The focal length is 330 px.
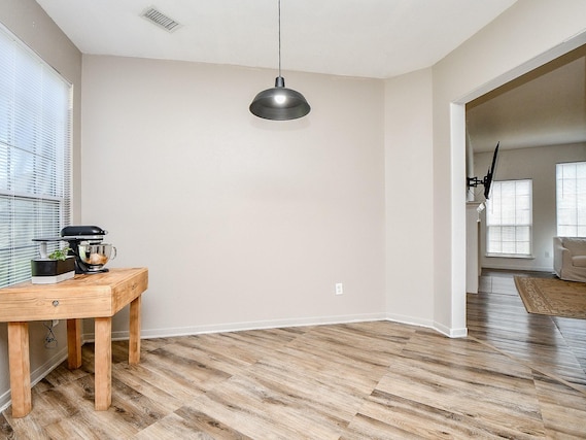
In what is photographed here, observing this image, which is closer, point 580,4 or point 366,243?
point 580,4

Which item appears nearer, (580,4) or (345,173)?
(580,4)

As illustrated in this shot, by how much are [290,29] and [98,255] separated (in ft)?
7.61

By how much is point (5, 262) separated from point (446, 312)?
359 cm

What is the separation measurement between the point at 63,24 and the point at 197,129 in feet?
4.22

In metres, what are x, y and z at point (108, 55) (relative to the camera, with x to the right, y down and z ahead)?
(-1.74, -1.55, 3.10)

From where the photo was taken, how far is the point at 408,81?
360 centimetres

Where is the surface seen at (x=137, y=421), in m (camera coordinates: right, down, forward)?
(-0.86, 1.11, 1.82)

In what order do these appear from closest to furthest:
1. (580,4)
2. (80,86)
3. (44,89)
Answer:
(580,4)
(44,89)
(80,86)

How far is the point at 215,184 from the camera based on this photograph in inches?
131

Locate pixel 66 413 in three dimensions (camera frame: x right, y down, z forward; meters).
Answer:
(-1.31, 1.12, 1.91)

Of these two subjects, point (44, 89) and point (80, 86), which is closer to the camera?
point (44, 89)

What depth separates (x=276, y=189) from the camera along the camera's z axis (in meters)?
3.47

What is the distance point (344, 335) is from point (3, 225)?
9.27 ft

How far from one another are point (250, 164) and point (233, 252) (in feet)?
3.03

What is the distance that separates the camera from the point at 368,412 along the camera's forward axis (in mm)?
1929

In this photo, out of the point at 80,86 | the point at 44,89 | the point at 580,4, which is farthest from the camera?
the point at 80,86

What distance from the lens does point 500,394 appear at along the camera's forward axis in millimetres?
2133

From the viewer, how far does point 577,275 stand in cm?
625

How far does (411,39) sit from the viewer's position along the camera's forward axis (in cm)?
293

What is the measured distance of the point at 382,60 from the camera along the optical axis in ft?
10.8

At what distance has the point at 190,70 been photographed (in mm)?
3272

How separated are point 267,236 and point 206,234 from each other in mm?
614
